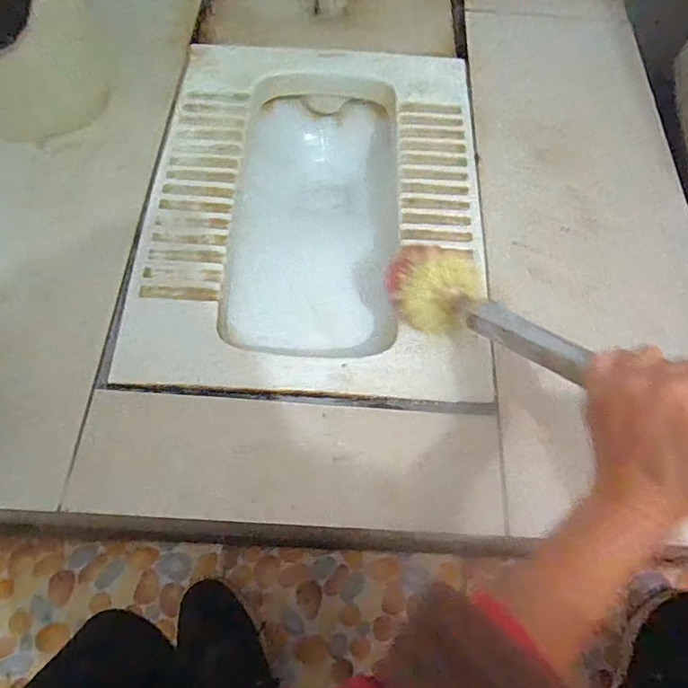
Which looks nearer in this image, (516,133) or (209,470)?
(209,470)

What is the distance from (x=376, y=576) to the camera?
633mm

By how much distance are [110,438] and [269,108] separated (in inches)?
21.61

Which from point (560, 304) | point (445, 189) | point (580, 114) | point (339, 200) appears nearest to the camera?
point (560, 304)

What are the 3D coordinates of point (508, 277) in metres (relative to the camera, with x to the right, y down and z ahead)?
(0.193, -0.078, 0.600)

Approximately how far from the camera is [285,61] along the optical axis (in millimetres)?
751

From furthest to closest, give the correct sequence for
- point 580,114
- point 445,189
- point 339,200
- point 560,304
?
point 339,200, point 580,114, point 445,189, point 560,304

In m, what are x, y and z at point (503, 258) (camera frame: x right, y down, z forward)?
(0.191, -0.103, 0.612)

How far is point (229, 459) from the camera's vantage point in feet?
1.66

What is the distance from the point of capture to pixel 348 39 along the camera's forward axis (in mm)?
810

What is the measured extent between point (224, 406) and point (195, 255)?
7.63 inches

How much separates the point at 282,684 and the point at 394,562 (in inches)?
7.18

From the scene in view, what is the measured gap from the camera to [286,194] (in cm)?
84.5

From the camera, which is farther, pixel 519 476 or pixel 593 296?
pixel 593 296

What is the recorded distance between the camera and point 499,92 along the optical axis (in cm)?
74.9

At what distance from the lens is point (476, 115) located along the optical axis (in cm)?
72.6

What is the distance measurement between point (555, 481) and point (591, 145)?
0.47m

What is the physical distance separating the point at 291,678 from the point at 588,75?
89.8 cm

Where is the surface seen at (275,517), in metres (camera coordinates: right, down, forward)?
(-0.065, 0.166, 0.488)

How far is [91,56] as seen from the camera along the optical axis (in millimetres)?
650

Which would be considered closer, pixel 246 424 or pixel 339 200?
pixel 246 424

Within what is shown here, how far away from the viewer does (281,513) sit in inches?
19.23

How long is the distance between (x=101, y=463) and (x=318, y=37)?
70.9 cm
